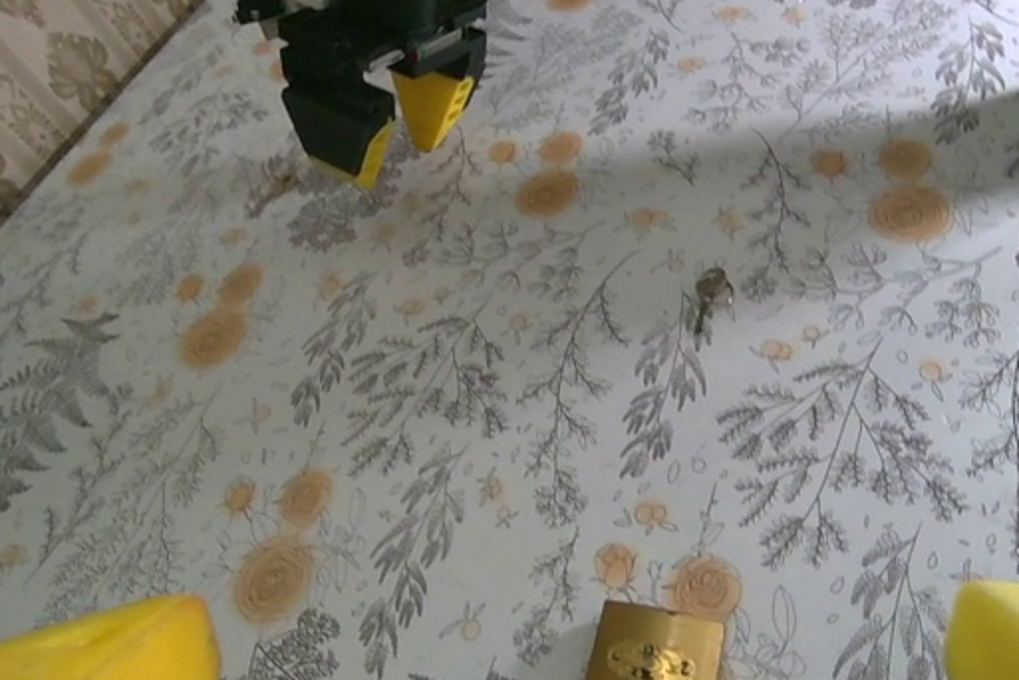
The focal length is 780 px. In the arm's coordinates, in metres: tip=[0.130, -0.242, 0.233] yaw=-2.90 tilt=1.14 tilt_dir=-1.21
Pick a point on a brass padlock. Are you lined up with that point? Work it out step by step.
Brass padlock: at (658, 657)
Going straight down, the gripper lands: below the image
Error right in the image ≈ -0.019 m
Error up in the image ≈ 0.056 m
Image right, in the arm's axes = (cos(yaw), sin(yaw)) = (cos(-2.90), sin(-2.90)) = (-0.971, -0.239)
Image up, in the arm's axes = (-sin(yaw), cos(yaw)) = (0.239, -0.971)
Move = error right × image right + error up × image up = -0.019 × (-0.971, -0.239) + 0.056 × (0.239, -0.971) = (0.032, -0.050) m
Goal = tip + move = (0.130, -0.242) + (0.032, -0.050) = (0.162, -0.292) m
Length of the move = √(0.032² + (-0.050)²) = 0.059 m
Lined up (within 0.02 m)? 0.059 ≥ 0.02, so no
